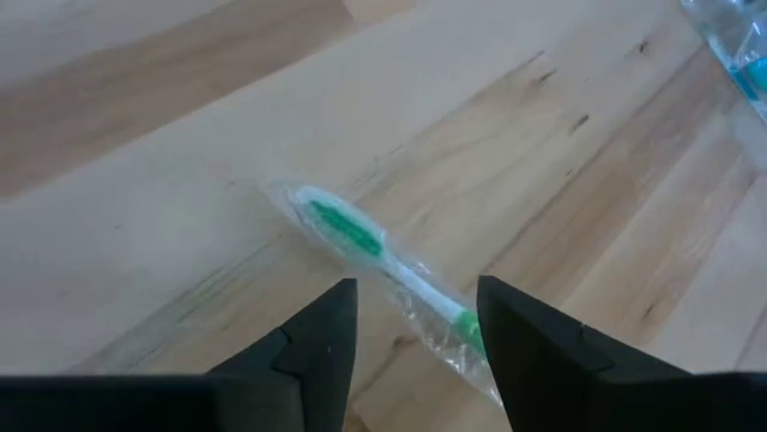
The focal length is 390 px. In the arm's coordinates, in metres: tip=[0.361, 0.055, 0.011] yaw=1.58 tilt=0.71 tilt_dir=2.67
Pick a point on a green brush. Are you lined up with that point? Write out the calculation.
Green brush: pixel (360, 240)
Going straight down, the gripper lands at: (392, 293)
Gap right in the picture: about -0.013 m
Gap up in the picture: about 0.016 m
Picture right, in the arm's axes = (cos(yaw), sin(yaw)) = (cos(1.58), sin(1.58)) = (-0.009, 1.000)
Picture up, in the arm's axes = (-sin(yaw), cos(yaw)) = (-1.000, -0.009)
Move = gap right * picture right + gap up * picture up = -0.013 * (-0.009, 1.000) + 0.016 * (-1.000, -0.009) = (-0.016, -0.013) m
Target = tip + move = (0.361, 0.055) + (-0.016, -0.013) = (0.345, 0.042) m
Length of the move = sqrt((-0.016)^2 + (-0.013)^2) = 0.021 m
Lined up (within 0.02 m)? 0.021 >= 0.02, so no
